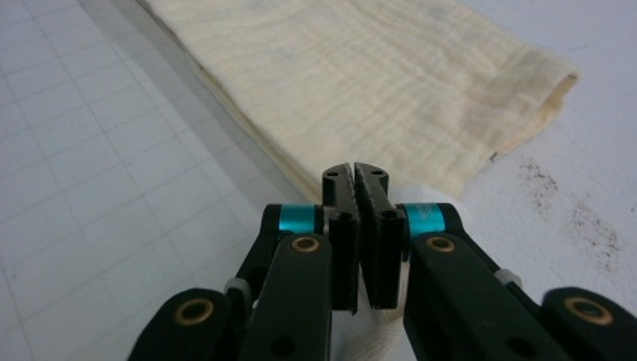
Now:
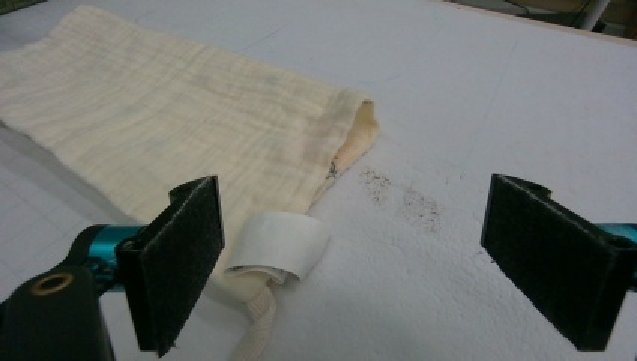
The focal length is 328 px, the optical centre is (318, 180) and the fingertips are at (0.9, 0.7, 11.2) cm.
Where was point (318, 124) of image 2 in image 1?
[487, 87]
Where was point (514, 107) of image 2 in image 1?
out of view
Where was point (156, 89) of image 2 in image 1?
out of view
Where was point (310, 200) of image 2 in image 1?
[464, 184]
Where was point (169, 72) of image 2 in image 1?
out of view
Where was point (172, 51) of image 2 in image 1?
out of view
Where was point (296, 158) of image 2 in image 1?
[454, 125]
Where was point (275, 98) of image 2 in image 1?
[438, 38]
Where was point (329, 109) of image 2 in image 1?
[507, 71]
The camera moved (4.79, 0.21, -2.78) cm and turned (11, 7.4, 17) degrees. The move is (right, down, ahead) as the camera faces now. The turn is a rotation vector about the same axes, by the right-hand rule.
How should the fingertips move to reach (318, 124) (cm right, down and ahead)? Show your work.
Match in image 1: (487, 87)
Lens distortion: small
Corrected for the turn = (487, 87) rotated by (-11, -7.4, -17) degrees = (409, 120)
Shift in x = 409 − 318 = 91 px
Pixels from centre = 409 − 318 = 91 px
Depth = (focal length × move right − pixels from centre × move ahead) / shift = (328 × 4.79 − 91 × (-2.78)) / 91 = (1571.12 − (-252.98)) / 91 = 1824.1 / 91 = 20.0 cm
Right of the camera = (x − centre x) × depth / focal length = (318 − 318) × 20.0 / 328 = 0.0 cm
Down from the camera = (y − centre y) × depth / focal length = (124 − 180) × 20.0 / 328 = -3.4 cm
From the fingertips = (right, down, depth) − fingertips = (0.0, -3.4, 20.0) − (0.9, 0.7, 11.2) = (-0.9, -4.1, 8.8) cm
Is that point where the fingertips would close? no
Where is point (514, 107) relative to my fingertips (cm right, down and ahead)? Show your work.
Match in image 1: out of view, so can't triangulate
Estimated depth ≈ 23.4 cm
Right of the camera ≈ 14.2 cm
Down from the camera ≈ -5.2 cm
From the fingertips = (right, down, depth) − fingertips = (14.2, -5.2, 23.4) − (0.9, 0.7, 11.2) = (13.3, -5.9, 12.2) cm
Is that point where the fingertips would close? no
